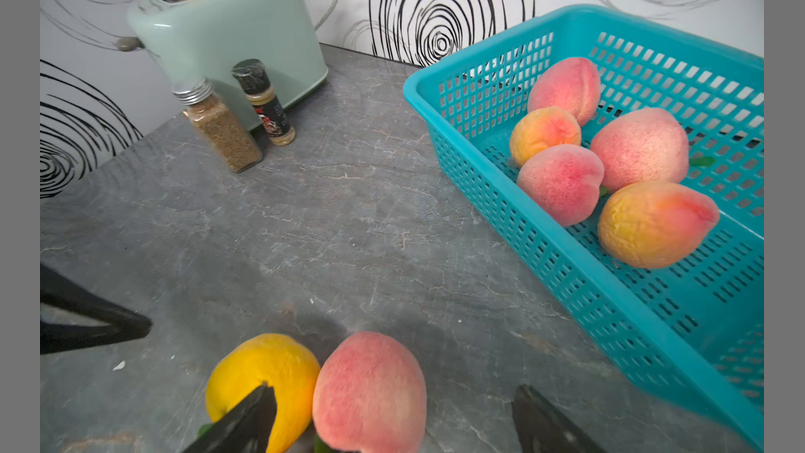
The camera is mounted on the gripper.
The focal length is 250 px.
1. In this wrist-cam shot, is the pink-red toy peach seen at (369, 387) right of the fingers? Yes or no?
no
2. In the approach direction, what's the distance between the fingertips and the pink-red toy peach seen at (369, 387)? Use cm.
3.5 cm in the pointing direction.
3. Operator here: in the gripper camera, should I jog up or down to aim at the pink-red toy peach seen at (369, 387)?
The gripper should go down.
